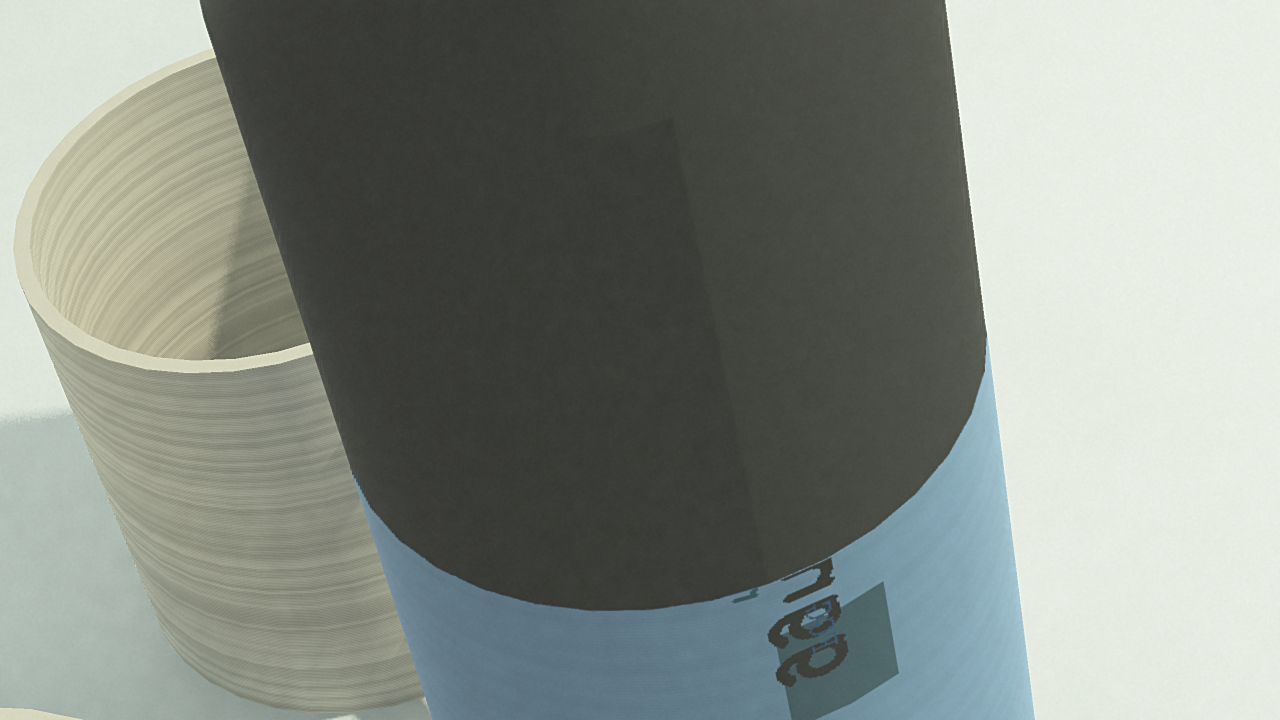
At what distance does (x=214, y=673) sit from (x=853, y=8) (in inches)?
11.51

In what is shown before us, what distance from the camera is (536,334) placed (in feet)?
1.220

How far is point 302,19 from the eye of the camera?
0.359 meters

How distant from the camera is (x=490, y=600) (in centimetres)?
41.2

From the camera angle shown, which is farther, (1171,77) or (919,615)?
(1171,77)

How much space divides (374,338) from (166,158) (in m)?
0.239

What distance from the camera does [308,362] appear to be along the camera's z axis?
1.786ft

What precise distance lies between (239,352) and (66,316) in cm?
6.2

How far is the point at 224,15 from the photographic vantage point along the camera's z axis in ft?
1.218

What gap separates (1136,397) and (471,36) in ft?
1.011

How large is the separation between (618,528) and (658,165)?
5.8 cm

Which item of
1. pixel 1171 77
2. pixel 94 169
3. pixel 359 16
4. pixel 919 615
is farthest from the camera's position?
pixel 1171 77

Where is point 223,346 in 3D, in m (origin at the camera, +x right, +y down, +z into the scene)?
(-0.084, -0.003, 0.648)

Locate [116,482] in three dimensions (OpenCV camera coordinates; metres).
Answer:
(-0.095, 0.022, 0.585)

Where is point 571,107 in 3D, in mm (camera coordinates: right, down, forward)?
(-7, -27, 350)

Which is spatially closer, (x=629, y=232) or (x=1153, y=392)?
(x=629, y=232)

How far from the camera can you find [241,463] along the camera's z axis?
1.837ft

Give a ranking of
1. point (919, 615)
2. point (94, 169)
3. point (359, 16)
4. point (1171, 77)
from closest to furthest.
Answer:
point (359, 16), point (919, 615), point (94, 169), point (1171, 77)

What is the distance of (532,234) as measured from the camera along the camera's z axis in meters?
0.361

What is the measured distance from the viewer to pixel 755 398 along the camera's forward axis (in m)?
0.383

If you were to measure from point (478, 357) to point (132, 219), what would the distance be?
0.252 m

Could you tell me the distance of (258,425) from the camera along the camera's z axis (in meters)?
0.553

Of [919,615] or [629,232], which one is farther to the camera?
[919,615]
